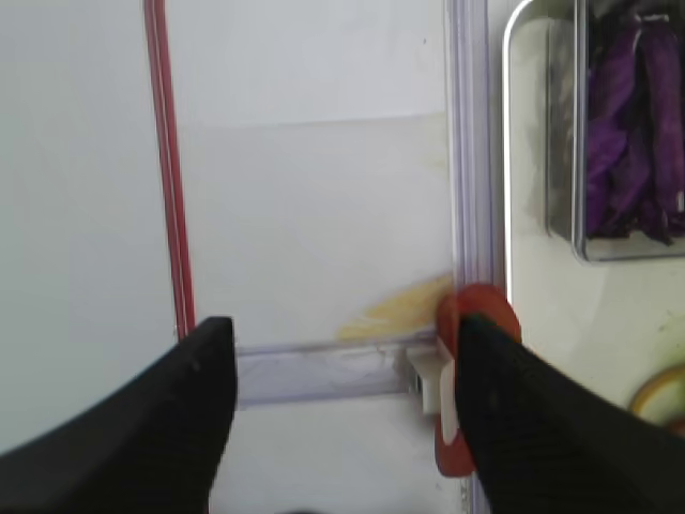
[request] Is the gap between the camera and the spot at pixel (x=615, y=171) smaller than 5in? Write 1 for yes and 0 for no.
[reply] 0
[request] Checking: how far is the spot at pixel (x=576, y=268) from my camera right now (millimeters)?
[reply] 313mm
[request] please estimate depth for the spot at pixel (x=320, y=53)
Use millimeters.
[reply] 292mm
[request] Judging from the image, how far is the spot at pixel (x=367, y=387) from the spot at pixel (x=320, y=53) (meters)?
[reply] 0.197m
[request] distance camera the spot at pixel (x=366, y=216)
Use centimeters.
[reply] 30.5cm
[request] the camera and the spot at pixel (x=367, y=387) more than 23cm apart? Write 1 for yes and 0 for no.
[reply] 1
